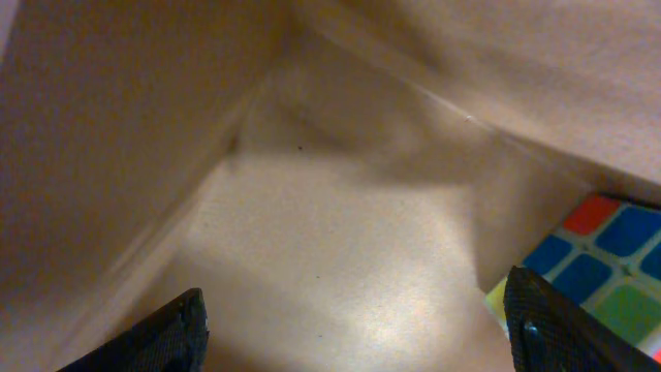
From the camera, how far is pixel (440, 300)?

0.13 metres

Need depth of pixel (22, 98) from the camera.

0.14 metres

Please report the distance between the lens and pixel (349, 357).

0.14 metres

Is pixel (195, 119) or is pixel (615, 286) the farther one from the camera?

Pixel (195, 119)

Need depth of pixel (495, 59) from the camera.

0.12 metres

